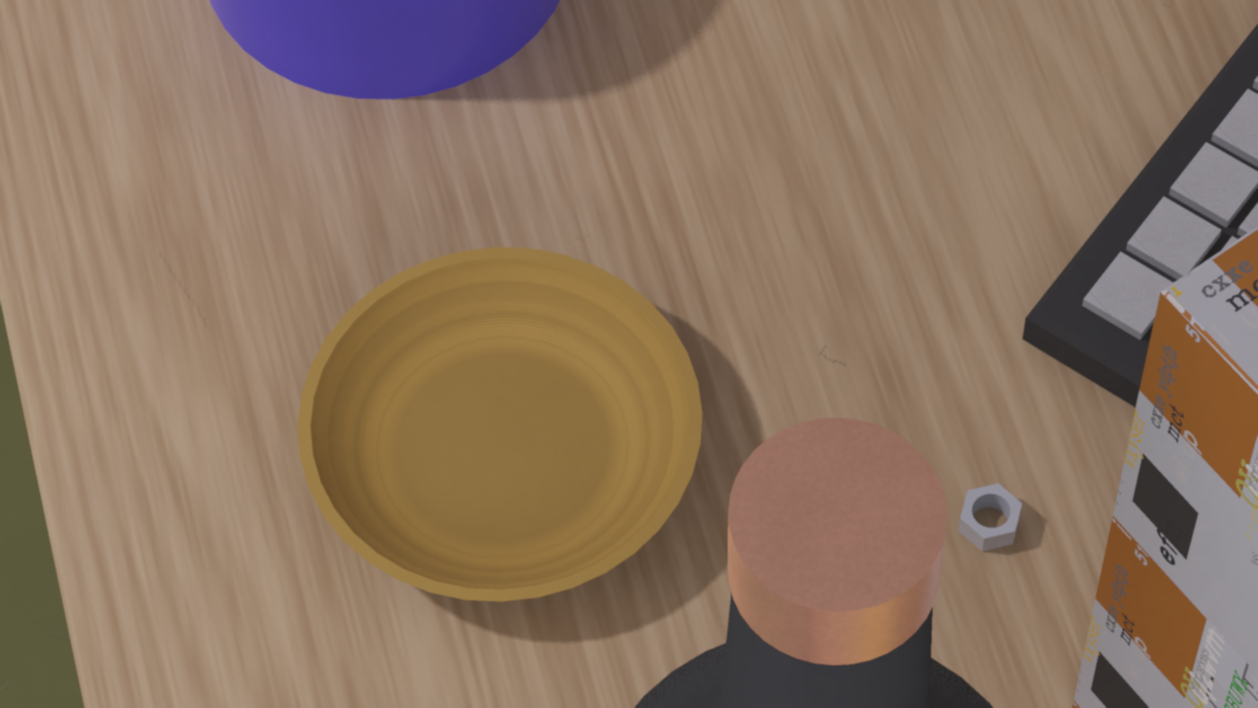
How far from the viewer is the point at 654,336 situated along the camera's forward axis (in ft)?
2.749

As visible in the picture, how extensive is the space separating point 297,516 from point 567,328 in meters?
0.078

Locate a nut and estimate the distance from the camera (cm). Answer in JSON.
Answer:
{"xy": [994, 500], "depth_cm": 82.8}

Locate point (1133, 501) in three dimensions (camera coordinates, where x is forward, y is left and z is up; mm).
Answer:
(702, -99, -29)

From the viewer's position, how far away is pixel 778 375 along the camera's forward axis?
2.787 ft

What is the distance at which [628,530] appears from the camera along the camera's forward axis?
0.816 metres

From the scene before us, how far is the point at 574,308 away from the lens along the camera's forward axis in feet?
2.783

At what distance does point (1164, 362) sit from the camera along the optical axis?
65.4cm

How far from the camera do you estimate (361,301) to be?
84.2cm

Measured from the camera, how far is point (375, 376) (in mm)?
843

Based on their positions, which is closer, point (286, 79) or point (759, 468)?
point (759, 468)

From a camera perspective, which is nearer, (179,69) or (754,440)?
(754,440)

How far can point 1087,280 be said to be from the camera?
0.845 metres

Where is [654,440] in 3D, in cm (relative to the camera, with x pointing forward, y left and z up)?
(83.2, -0.6, -2.0)

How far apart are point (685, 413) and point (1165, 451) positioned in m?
0.175

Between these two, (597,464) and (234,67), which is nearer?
(597,464)

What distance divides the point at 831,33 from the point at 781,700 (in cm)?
40.6

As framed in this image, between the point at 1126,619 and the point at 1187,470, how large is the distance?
0.074 metres
